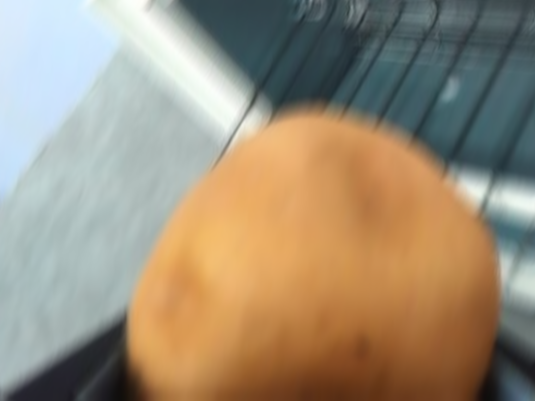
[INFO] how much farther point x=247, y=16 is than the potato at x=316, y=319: 0.279 meters
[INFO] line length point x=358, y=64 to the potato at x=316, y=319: 0.310 meters
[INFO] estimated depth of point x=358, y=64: 0.381 meters
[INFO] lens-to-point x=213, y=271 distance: 0.092 meters
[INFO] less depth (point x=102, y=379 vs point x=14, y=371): point x=102, y=379
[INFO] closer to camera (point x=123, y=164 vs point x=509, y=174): point x=509, y=174
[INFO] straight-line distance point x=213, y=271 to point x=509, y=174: 0.232 meters
